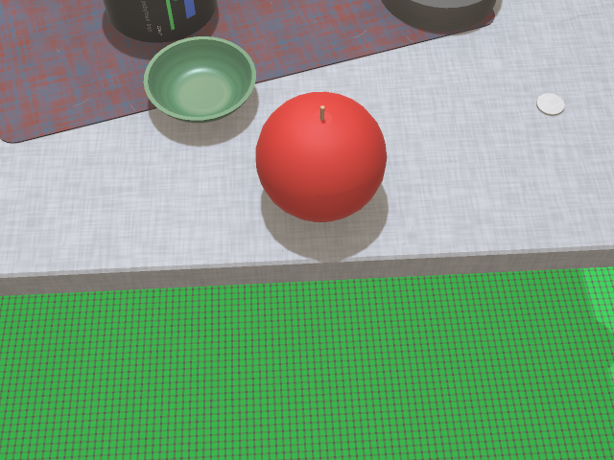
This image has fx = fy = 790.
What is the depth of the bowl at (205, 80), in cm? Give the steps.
Real span ≈ 7.9 cm
Edges: (144, 80), (255, 80)
Span in pixels = 255 - 144 = 111 px
Distance = focal length · real span / span in pixels = 790 · 7.9 / 111 = 56.2 cm
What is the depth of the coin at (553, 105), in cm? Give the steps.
Real span ≈ 1.9 cm
Edges: (538, 100), (563, 108)
Span in pixels = √((563 - 538)² + (108 - 100)²) = 26 px
Distance = focal length · real span / span in pixels = 790 · 1.9 / 26 = 57.7 cm
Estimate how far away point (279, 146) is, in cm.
47.2
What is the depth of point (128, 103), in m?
0.576
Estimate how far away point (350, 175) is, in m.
0.469
